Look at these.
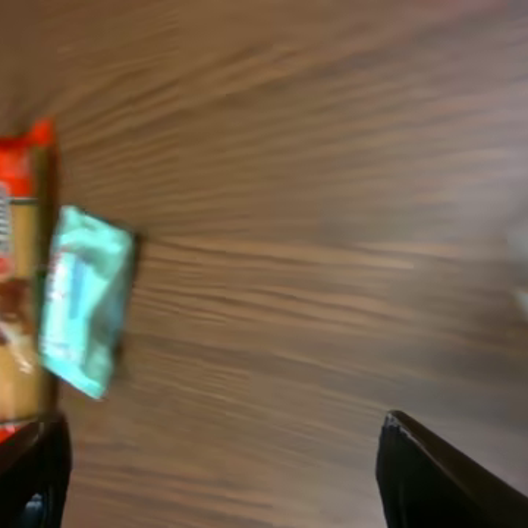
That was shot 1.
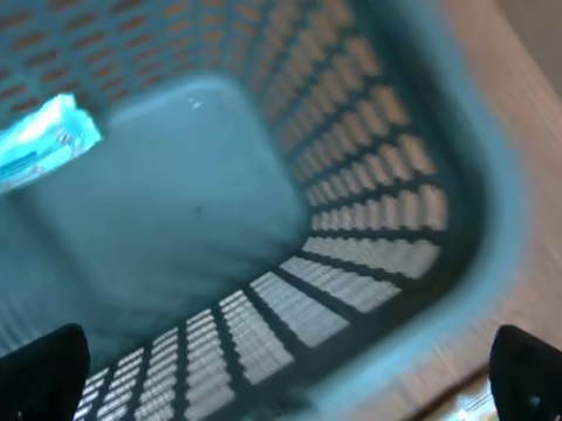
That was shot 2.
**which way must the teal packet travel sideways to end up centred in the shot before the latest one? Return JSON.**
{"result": "right"}

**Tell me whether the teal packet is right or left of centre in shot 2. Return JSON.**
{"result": "left"}

